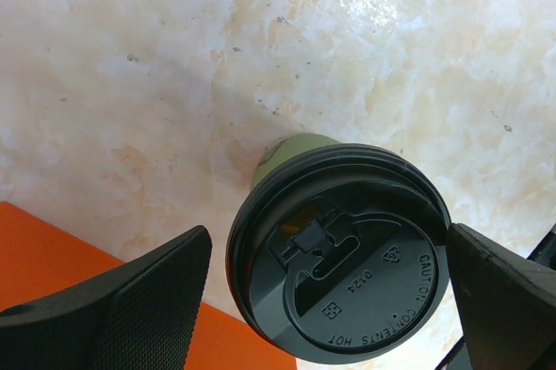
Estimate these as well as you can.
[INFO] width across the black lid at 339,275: 7.7 cm
